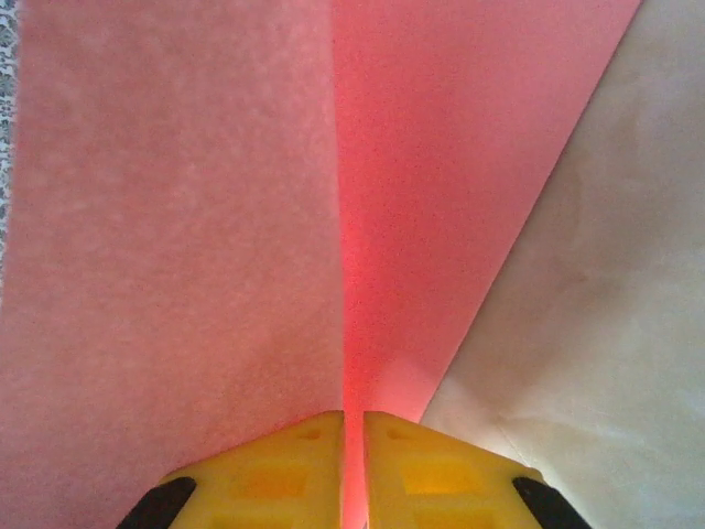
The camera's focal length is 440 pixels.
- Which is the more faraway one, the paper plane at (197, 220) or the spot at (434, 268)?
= spot at (434, 268)
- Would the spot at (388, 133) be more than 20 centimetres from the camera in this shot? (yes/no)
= no
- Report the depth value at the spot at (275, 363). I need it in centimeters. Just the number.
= 8.1
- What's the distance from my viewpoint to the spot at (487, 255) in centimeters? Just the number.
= 9.3
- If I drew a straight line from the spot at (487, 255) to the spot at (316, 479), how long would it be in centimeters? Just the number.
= 5.7
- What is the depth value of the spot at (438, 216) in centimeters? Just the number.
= 8.8
